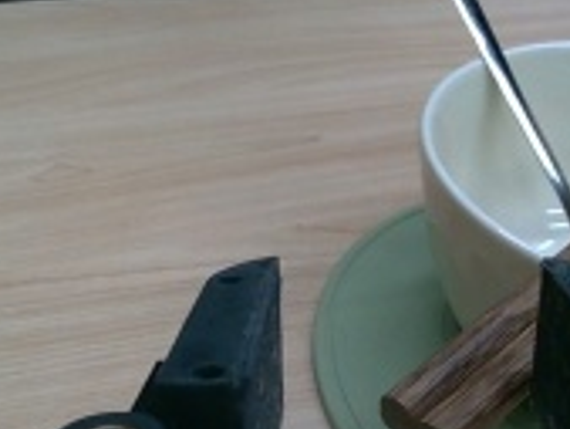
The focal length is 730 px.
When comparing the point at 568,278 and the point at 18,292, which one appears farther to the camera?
the point at 18,292

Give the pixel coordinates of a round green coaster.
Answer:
(382, 366)

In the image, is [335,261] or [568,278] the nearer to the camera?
[568,278]

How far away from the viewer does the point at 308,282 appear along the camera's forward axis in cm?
23.6

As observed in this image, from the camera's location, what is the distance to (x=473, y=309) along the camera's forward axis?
0.551 feet

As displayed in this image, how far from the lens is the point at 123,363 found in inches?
8.22

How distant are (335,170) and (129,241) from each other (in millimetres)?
85

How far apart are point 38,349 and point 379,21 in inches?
10.70

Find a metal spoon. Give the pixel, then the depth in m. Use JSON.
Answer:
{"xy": [497, 62], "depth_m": 0.204}

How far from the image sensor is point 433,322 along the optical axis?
0.705ft

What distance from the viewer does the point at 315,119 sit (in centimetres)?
32.0

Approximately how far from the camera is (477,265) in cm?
15.5

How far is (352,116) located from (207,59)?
0.281 ft

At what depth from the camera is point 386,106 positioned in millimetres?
330

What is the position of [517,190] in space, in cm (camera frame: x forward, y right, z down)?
(22.2, 7.2, -0.7)

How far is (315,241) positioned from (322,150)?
0.193 feet

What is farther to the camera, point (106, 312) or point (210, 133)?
point (210, 133)

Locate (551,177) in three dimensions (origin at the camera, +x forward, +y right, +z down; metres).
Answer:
(0.200, 0.074, -0.010)

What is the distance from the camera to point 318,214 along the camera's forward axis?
10.44 inches
